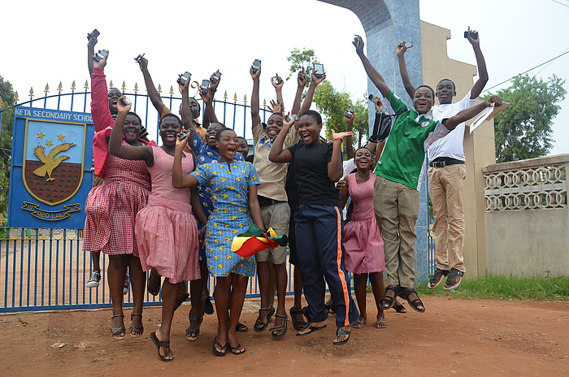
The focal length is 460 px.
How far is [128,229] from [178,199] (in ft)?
1.78

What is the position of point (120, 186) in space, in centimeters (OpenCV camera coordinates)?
(-141, -2, 392)

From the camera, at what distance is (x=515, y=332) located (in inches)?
179

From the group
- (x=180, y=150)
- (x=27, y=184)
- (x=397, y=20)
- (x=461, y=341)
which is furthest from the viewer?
(x=397, y=20)

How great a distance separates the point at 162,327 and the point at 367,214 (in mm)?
2173

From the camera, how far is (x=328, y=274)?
12.1 feet

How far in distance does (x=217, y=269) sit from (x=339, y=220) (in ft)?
3.55

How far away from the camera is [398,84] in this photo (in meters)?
7.18

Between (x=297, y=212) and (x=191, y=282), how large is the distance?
1166 mm

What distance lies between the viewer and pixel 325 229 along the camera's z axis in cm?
371

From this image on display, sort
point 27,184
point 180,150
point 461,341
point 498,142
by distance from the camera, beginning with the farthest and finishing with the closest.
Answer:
point 498,142 > point 27,184 > point 461,341 > point 180,150

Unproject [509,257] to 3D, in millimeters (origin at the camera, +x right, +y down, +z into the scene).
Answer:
(4063, 1256, 8242)

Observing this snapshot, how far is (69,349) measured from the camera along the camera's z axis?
4051 mm

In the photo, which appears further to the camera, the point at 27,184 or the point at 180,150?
the point at 27,184

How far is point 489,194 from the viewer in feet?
28.0

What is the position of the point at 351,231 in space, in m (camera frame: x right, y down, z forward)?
(0.66, 0.42, 4.49)

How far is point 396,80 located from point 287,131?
12.8 feet

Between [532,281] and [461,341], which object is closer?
[461,341]

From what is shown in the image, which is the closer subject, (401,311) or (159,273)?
(159,273)

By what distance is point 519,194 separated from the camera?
806cm

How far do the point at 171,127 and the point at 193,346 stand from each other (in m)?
1.93

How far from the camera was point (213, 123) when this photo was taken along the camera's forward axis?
4.26 m

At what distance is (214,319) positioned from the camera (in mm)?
5293
